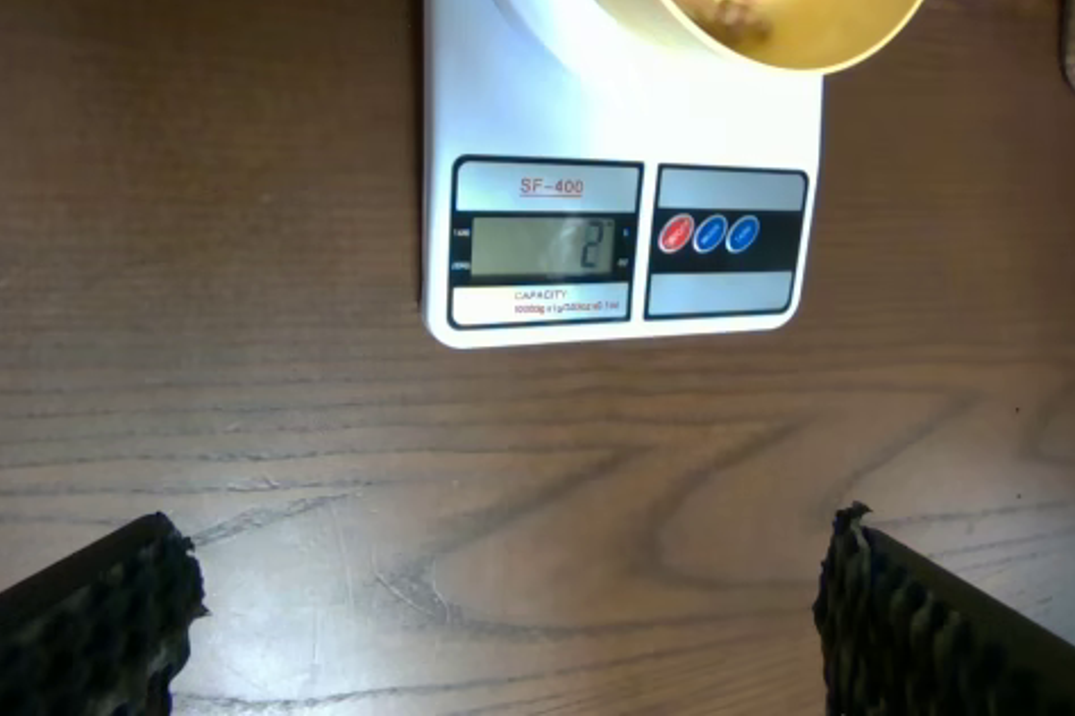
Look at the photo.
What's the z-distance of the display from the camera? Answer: 242 mm
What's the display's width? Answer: 19 mm
